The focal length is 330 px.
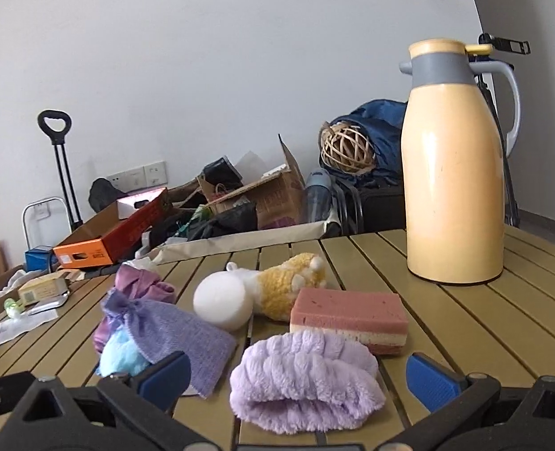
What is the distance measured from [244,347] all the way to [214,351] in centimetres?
4.9

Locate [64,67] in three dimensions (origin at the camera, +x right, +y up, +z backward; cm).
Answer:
(-93.0, 73.5, -111.2)

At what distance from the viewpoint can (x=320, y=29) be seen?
3.680ft

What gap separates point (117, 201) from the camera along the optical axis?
3.508ft

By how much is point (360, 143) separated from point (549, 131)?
1550 millimetres

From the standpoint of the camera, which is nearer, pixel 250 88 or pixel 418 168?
pixel 418 168

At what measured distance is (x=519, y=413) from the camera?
0.052 metres

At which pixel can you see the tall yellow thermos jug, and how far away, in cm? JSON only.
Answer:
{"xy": [455, 169], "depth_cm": 34.2}

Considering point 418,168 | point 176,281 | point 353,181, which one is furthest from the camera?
point 353,181

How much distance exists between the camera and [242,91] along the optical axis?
3.833ft

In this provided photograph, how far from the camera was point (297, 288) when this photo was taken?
0.350 m

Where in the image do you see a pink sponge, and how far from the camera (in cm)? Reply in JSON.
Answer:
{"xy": [350, 318], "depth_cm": 25.8}

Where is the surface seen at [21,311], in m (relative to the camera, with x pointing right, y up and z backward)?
(-0.547, -0.152, -0.528)

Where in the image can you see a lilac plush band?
(305, 385)

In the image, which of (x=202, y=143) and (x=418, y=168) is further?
(x=202, y=143)

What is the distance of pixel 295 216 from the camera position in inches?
32.78

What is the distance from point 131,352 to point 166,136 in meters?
1.092

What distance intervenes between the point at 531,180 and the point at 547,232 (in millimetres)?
371

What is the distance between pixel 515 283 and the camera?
33.8 cm

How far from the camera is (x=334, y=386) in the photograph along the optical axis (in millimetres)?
181
